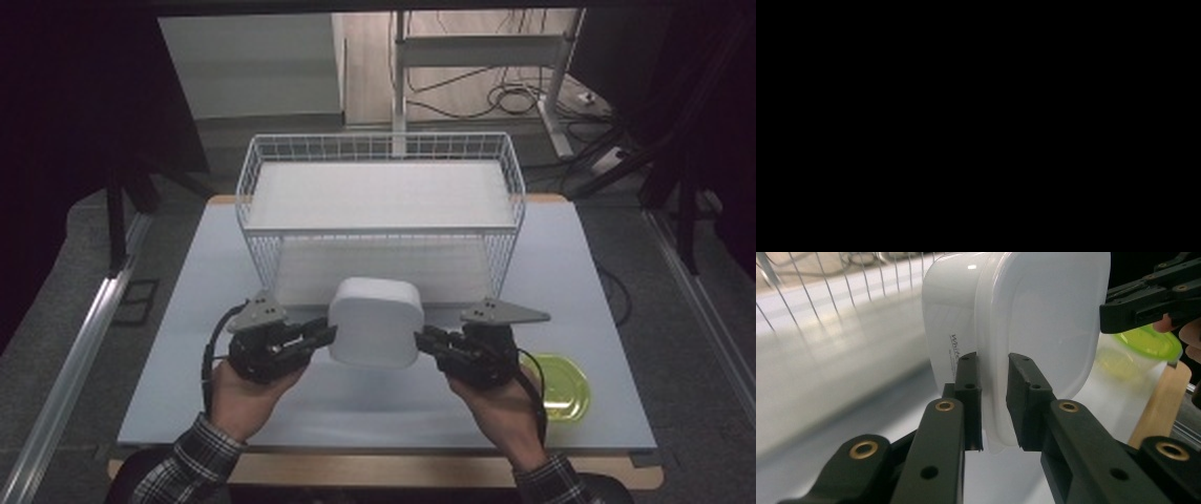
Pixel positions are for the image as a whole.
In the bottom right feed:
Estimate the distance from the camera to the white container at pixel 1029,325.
14.3 cm.
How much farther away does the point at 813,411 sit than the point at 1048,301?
7.4 cm.
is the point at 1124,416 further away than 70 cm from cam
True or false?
False.
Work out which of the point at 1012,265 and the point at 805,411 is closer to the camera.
The point at 1012,265.
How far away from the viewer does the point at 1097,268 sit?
15.5 cm.
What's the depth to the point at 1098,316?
17.5 cm.
